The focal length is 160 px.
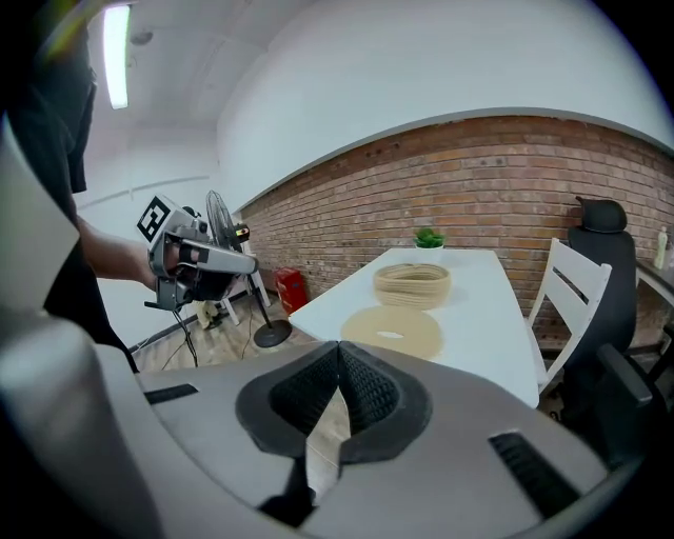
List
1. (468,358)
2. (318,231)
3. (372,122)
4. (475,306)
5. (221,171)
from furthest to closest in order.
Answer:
(221,171), (318,231), (372,122), (475,306), (468,358)

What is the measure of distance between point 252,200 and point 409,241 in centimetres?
190.5

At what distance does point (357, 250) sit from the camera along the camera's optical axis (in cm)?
122.6

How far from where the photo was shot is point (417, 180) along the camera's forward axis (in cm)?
80.1

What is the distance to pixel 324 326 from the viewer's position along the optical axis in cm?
41.4

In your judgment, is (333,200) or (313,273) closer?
(333,200)

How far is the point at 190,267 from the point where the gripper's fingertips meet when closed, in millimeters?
217

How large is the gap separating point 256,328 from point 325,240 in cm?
133.4

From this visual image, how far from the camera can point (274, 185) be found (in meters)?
1.433

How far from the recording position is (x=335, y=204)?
1212 mm

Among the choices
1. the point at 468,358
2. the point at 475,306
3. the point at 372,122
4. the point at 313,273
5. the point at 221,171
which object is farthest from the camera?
the point at 221,171

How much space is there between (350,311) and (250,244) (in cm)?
263.8

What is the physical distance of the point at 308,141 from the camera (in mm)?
992

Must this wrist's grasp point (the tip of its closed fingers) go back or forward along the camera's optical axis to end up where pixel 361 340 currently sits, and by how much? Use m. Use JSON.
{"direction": "forward", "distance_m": 0.221}

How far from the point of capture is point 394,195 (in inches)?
36.03

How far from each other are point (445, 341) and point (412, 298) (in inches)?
5.52

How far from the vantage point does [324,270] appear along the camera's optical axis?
1.538 metres

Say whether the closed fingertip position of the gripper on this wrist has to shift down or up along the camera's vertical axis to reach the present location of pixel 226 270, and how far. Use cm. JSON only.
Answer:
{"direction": "up", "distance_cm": 4.6}

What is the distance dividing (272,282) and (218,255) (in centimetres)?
245.7

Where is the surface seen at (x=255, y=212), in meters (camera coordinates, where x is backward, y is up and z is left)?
(-2.057, 0.740, 1.173)

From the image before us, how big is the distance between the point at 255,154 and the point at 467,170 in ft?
6.226

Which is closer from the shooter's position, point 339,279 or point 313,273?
point 339,279

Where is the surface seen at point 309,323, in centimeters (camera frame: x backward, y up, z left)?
(-43.9, -17.1, 8.4)

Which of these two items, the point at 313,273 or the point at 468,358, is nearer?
the point at 468,358

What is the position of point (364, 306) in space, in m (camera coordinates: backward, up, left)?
(-0.471, -0.129, -0.081)

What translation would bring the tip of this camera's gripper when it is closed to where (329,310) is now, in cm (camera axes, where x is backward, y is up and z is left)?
(-38.7, -9.2, 2.2)

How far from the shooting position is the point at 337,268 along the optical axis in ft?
4.689
